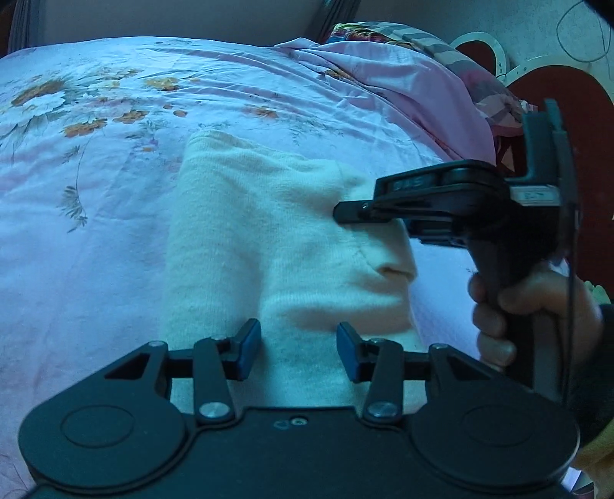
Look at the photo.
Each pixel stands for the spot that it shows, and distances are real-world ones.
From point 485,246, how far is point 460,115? 66cm
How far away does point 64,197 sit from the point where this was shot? 19cm
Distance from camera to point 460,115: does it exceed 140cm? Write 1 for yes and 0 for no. 0
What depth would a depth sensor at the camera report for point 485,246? 17cm
